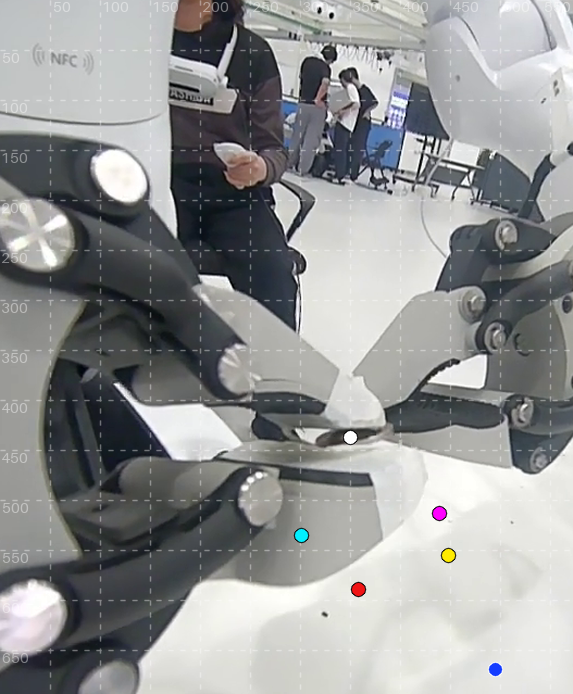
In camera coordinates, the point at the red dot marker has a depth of 23 centimeters.
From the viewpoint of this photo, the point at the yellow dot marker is 25 centimeters away.
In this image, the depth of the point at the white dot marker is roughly 11 centimeters.
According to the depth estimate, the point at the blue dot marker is 19 centimeters from the camera.
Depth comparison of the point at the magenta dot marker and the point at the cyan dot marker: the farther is the point at the magenta dot marker.
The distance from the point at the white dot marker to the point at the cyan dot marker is 3 centimeters.
